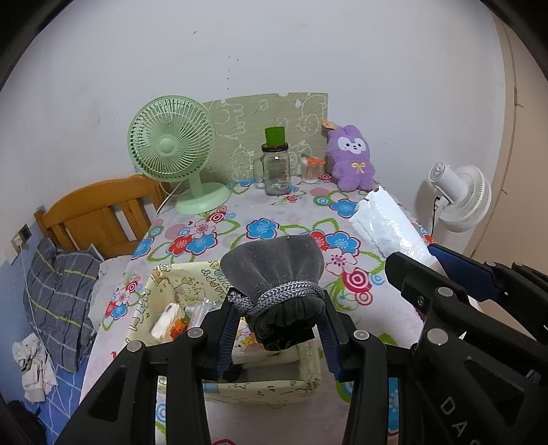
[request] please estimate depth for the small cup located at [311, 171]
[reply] Depth: 612 mm.
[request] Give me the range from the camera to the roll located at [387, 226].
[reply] It's about 113 mm away.
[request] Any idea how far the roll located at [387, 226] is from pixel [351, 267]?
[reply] 260 mm
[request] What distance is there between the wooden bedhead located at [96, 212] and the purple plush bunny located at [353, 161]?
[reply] Around 993 mm, point to point.
